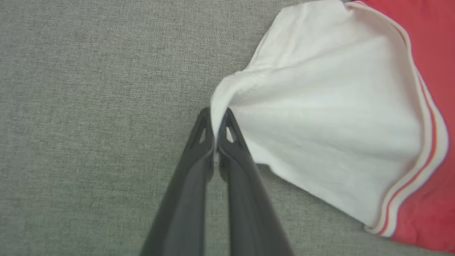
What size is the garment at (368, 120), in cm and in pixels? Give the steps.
True size ≈ 12.3 cm
Edges: (258, 47), (436, 165)
Apparent size = √((436 - 258)² + (165 - 47)²) = 214 px
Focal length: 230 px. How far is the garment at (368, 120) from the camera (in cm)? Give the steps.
Distance = focal length × true size / apparent size = 230 × 12.3 / 214 = 13.2 cm
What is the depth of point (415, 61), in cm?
15.5
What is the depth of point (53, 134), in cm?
12.1
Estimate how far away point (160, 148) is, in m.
0.125
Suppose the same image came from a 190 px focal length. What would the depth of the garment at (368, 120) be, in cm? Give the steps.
Distance = focal length × true size / apparent size = 190 × 12.3 / 214 = 10.9 cm
